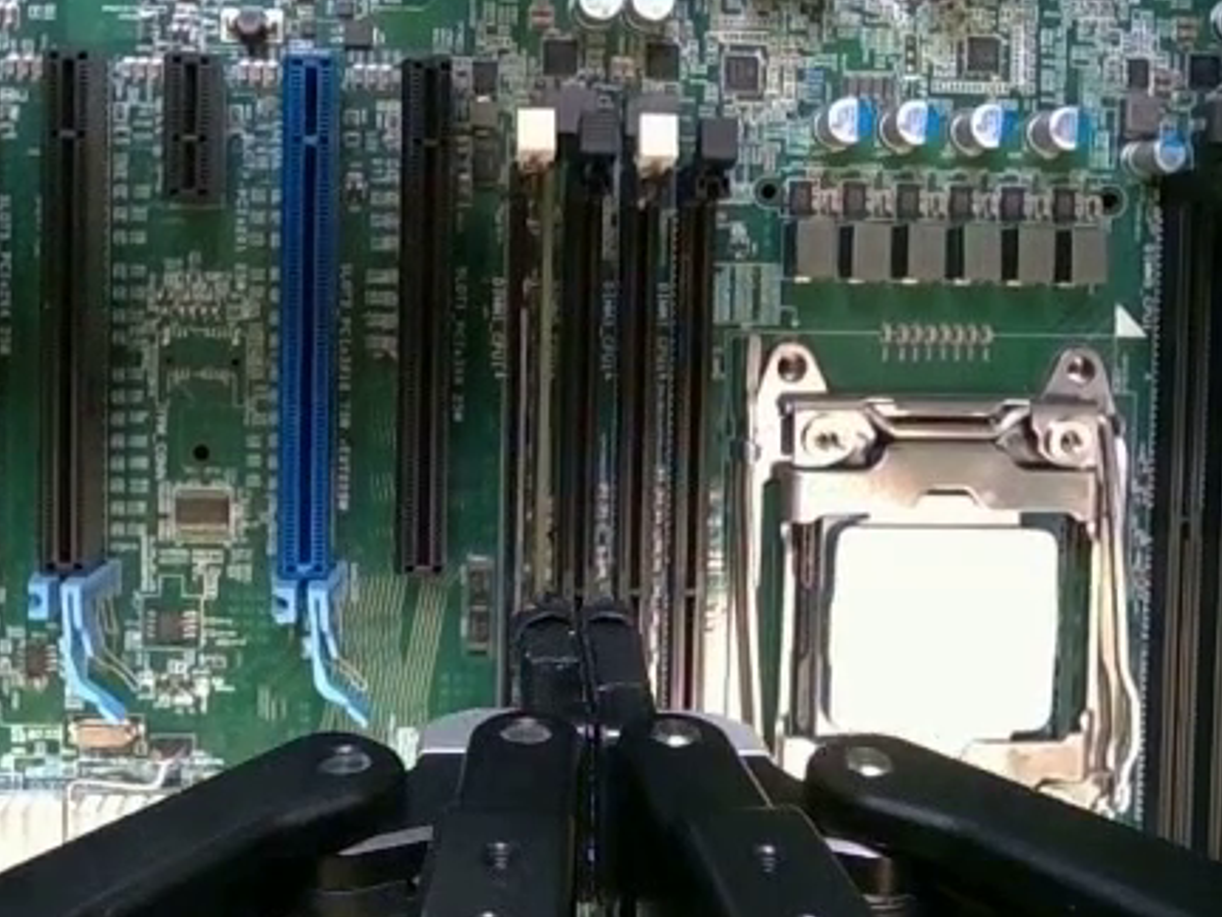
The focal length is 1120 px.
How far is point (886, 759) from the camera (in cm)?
10.5
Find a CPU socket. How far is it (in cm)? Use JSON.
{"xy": [943, 607], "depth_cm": 20.2}
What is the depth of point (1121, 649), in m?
0.207
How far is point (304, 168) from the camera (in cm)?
19.3
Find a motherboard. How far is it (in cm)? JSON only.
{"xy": [233, 261], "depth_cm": 20.0}
